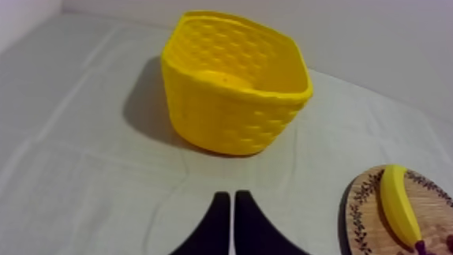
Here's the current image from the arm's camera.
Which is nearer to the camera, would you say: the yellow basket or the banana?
The banana.

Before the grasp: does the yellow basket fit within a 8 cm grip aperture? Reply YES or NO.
NO.

